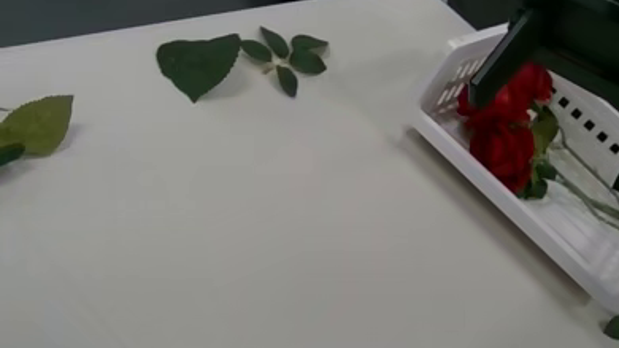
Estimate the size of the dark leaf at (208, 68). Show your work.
True span ≈ 6.7 cm
Edge pixels: (165, 74), (232, 66)
Span in the image = √((232 - 165)² + (74 - 66)²) = 67 px
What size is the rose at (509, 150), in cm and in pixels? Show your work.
True span ≈ 8.3 cm
Edge pixels: (481, 124), (530, 169)
Span in the image = √((530 - 481)² + (169 - 124)²) = 67 px
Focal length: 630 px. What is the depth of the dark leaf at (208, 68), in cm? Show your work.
Depth = focal length × true span / span in the image = 630 × 6.7 / 67 = 63.0 cm
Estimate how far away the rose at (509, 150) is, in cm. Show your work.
Depth = focal length × true span / span in the image = 630 × 8.3 / 67 = 78.0 cm
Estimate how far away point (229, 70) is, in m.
0.649
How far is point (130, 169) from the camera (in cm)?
53.1
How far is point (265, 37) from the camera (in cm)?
77.1
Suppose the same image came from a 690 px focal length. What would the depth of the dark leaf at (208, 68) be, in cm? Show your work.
Depth = focal length × true span / span in the image = 690 × 6.7 / 67 = 69.0 cm
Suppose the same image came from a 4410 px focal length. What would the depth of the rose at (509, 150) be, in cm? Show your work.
Depth = focal length × true span / span in the image = 4410 × 8.3 / 67 = 546.3 cm
